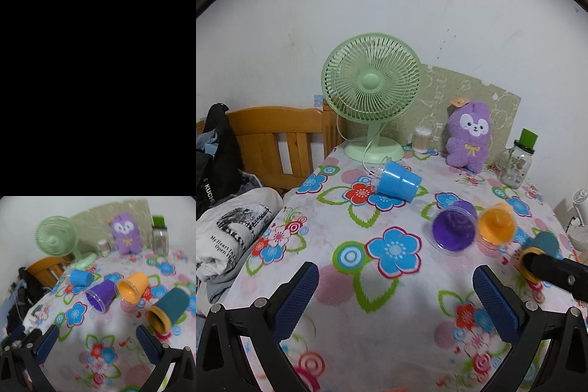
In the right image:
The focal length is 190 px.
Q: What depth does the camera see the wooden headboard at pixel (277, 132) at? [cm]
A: 60.8
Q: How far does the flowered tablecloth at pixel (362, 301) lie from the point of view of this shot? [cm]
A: 19.8
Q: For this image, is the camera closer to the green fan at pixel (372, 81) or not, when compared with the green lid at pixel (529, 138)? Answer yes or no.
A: yes
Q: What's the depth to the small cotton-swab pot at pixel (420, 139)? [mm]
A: 552
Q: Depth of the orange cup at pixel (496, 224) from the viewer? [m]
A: 0.304
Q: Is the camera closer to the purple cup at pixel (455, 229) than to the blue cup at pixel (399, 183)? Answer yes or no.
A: yes
